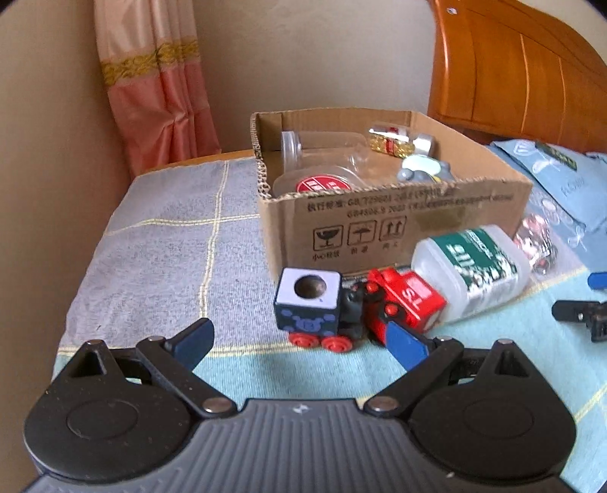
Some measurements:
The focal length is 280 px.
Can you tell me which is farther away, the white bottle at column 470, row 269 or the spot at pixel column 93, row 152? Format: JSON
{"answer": "spot at pixel column 93, row 152"}
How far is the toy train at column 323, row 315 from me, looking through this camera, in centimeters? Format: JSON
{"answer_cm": 14.7}
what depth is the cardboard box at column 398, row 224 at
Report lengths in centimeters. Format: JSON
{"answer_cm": 19.2}
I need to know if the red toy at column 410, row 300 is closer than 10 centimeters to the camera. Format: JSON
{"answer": false}
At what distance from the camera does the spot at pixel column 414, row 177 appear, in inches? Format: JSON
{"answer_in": 9.3}
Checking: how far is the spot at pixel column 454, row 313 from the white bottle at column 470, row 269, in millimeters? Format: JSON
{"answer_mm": 32}
